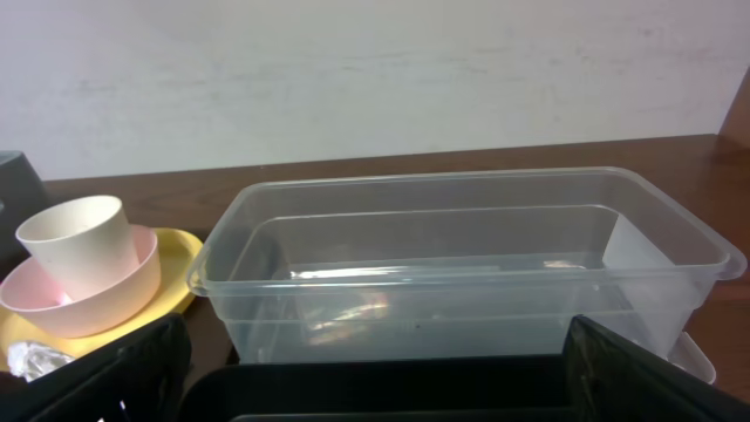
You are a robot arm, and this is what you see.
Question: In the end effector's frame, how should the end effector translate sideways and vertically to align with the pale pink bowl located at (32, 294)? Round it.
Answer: 11 inches to the left; 5 inches down

